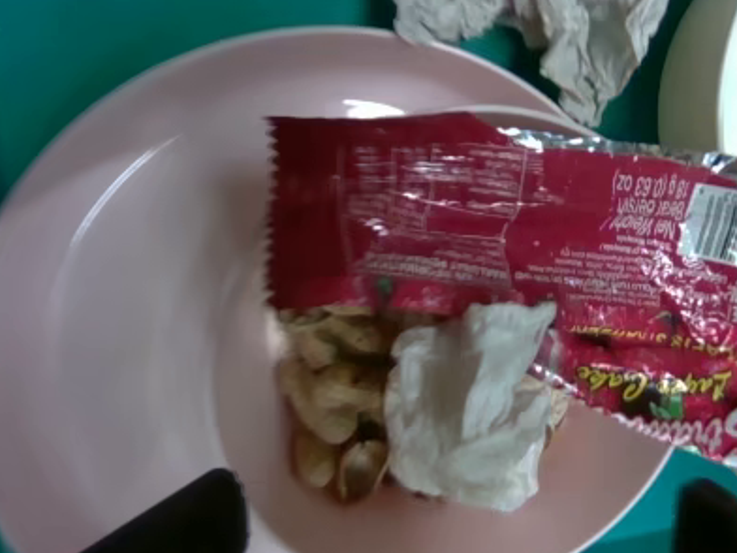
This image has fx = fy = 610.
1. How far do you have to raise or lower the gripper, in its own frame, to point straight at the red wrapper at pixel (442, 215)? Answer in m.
up by 0.03
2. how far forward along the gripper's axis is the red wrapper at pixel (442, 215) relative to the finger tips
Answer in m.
0.04
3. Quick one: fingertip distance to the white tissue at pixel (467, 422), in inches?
1
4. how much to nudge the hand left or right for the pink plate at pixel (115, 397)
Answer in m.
left by 0.09
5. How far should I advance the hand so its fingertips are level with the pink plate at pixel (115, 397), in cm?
6
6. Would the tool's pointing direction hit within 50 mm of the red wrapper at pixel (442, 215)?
yep
